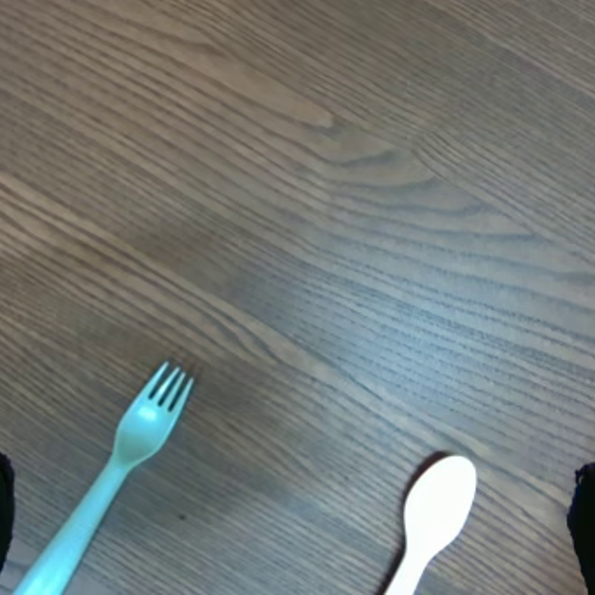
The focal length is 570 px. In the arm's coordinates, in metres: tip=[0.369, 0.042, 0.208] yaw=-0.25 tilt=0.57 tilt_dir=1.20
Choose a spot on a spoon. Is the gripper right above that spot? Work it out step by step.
Spoon: pixel (441, 495)
Going straight down, the gripper lands at: (263, 386)
Error right in the picture ≈ 0.096 m
Error up in the picture ≈ -0.057 m
Picture right, in the arm's axes = (cos(yaw), sin(yaw)) = (cos(-0.25), sin(-0.25)) = (0.969, -0.247)
Picture up, in the arm's axes = (-sin(yaw), cos(yaw)) = (0.247, 0.969)
Move = error right * picture right + error up * picture up = 0.096 * (0.969, -0.247) + (-0.057) * (0.247, 0.969) = (0.079, -0.079) m
Goal = tip + move = (0.369, 0.042) + (0.079, -0.079) = (0.448, -0.037) m
Length of the move = sqrt(0.079^2 + (-0.079)^2) = 0.112 m
Lined up (within 0.02 m)? 0.112 >= 0.02, so no
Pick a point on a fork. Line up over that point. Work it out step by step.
Fork: pixel (151, 413)
Going straight down, the gripper lands at: (263, 386)
Error right in the picture ≈ -0.058 m
Error up in the picture ≈ -0.014 m
Picture right, in the arm's axes = (cos(yaw), sin(yaw)) = (cos(-0.25), sin(-0.25)) = (0.969, -0.247)
Picture up, in the arm's axes = (-sin(yaw), cos(yaw)) = (0.247, 0.969)
Move = error right * picture right + error up * picture up = -0.058 * (0.969, -0.247) + (-0.014) * (0.247, 0.969) = (-0.060, 0.001) m
Goal = tip + move = (0.369, 0.042) + (-0.060, 0.001) = (0.309, 0.043) m
Length of the move = sqrt((-0.060)^2 + 0.001^2) = 0.060 m
Lined up before the move (within 0.02 m)? 0.060 >= 0.02, so no
